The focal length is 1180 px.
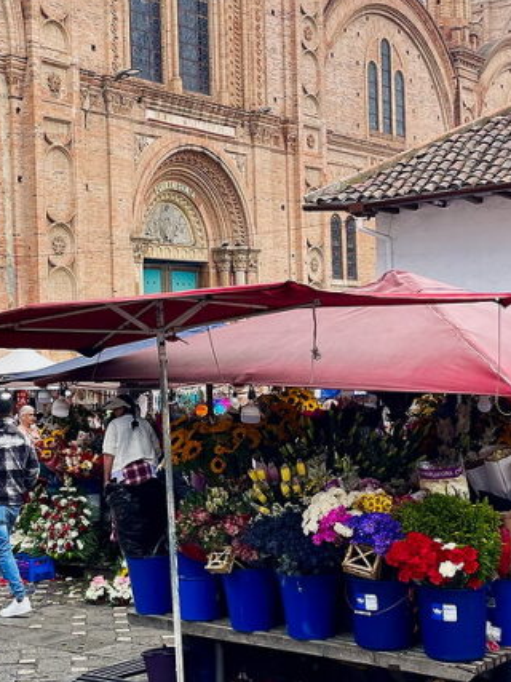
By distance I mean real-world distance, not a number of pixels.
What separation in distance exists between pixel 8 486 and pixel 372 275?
1111 inches

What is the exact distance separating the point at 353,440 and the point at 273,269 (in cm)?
2828

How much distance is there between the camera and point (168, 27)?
3207 cm

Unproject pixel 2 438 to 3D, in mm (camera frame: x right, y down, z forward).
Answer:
(-2357, 908, 10773)

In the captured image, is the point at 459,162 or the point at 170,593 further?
the point at 459,162

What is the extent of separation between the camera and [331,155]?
123 feet

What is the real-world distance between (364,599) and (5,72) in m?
23.6

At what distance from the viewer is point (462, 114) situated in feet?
147

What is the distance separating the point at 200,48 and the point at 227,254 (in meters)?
5.96

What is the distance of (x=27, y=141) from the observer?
90.6 feet

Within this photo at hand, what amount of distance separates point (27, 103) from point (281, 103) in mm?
9925

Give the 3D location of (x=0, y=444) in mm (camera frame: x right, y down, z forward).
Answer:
(-2365, 965, 10741)

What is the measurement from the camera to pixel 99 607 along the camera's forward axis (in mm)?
11044

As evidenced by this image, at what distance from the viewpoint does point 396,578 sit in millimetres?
6300

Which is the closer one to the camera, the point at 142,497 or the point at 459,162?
the point at 142,497

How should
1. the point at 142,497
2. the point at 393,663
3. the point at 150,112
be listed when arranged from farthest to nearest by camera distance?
the point at 150,112 → the point at 142,497 → the point at 393,663

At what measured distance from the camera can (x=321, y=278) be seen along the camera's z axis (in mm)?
36319

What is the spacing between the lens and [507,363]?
19.7ft

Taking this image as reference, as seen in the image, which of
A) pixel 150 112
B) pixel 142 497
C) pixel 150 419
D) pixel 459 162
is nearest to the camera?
pixel 142 497

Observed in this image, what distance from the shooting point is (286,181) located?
35379 mm

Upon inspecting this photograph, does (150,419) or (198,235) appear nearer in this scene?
(150,419)

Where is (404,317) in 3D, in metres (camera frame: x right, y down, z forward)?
(0.82, -0.13, 6.65)

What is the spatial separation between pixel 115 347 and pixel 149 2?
2529 cm
